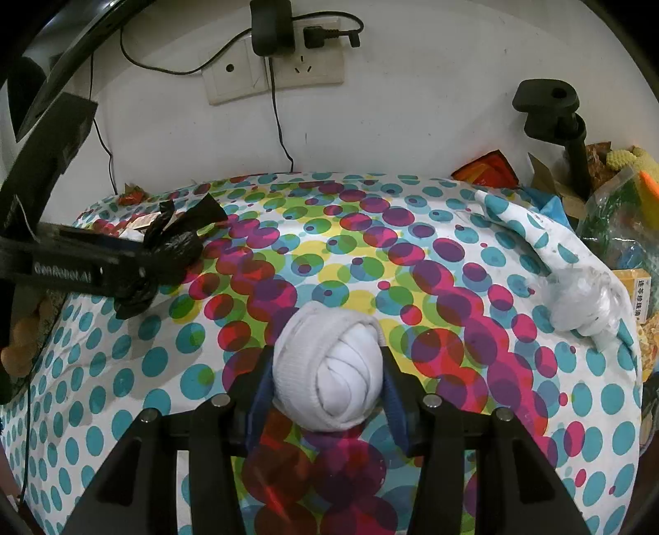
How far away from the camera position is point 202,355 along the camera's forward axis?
145mm

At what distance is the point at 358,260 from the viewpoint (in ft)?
0.61

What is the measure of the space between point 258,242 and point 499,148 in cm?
30.1

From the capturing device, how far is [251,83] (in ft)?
0.70

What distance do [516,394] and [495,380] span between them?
1.7 cm

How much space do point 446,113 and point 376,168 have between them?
115mm

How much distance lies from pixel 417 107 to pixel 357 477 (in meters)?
0.32

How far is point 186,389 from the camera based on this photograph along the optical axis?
12.8 centimetres

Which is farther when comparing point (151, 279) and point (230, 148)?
point (230, 148)

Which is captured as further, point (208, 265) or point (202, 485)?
point (208, 265)

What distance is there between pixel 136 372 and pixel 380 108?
33.8 cm

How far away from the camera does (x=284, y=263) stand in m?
0.19

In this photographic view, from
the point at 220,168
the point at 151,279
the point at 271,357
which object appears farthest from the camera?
the point at 220,168

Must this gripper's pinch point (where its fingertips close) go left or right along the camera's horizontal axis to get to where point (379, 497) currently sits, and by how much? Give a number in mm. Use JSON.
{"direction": "right", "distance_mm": 24}

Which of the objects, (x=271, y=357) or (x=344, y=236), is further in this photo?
(x=344, y=236)

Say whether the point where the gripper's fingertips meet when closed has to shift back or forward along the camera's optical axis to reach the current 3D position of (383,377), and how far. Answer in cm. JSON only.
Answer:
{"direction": "back", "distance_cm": 3.4}

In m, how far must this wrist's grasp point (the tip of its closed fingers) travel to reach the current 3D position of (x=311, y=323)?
0.04

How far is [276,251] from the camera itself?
0.669ft

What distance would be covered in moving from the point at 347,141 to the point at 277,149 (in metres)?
0.09

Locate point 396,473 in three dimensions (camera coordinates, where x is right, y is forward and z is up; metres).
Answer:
(0.034, 0.090, -0.089)

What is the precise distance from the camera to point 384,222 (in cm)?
21.7

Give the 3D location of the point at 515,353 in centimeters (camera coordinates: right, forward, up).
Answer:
(11.8, 11.9, -4.3)

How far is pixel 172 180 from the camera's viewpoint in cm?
33.5

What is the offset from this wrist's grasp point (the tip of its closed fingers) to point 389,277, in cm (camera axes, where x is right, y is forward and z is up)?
(4.4, 4.3, 4.1)

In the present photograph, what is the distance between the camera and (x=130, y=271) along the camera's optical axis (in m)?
0.11

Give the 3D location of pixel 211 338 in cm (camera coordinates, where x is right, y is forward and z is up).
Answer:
(-7.5, 15.3, -3.5)

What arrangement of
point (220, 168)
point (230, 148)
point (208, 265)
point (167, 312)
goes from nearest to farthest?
point (167, 312)
point (208, 265)
point (230, 148)
point (220, 168)
